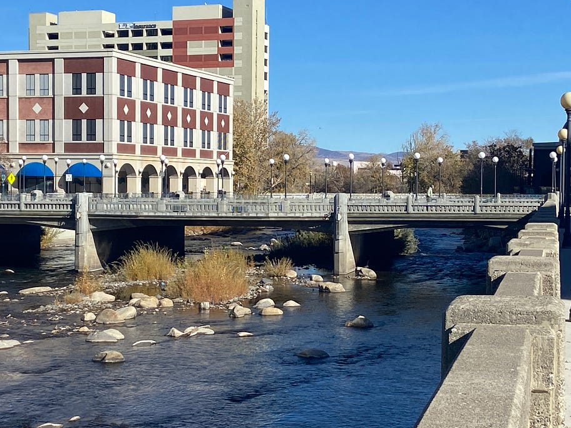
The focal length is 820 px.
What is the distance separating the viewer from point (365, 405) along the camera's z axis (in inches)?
722

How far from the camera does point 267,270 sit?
143 ft

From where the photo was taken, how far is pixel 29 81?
66812 millimetres

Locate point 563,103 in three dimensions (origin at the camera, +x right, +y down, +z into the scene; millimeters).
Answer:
(6858, -2723, 20224)

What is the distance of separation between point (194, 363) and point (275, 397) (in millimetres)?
4004

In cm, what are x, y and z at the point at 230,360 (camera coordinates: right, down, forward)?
(-154, 412, 2297)

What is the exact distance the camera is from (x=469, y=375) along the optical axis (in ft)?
15.7

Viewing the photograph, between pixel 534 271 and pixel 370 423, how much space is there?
8214mm

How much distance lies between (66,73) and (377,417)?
55.1 m

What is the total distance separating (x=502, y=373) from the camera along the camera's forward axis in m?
4.77

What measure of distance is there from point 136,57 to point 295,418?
55305mm

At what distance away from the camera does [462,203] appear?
4635 centimetres

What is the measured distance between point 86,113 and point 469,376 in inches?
2548

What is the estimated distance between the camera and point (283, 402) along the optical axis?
18759 mm

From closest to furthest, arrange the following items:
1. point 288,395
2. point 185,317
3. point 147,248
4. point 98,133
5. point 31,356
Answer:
point 288,395 → point 31,356 → point 185,317 → point 147,248 → point 98,133

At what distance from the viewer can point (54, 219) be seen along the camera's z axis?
48.7 metres

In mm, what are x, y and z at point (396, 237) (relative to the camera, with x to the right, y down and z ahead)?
(7793, 1647, 57459)

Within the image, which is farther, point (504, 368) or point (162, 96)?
point (162, 96)

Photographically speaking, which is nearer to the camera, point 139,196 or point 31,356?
point 31,356

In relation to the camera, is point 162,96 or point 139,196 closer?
point 139,196

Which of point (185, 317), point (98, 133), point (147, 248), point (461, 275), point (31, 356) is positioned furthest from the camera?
point (98, 133)

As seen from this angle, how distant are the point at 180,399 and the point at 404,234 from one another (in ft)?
135

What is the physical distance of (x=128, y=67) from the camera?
6756 cm
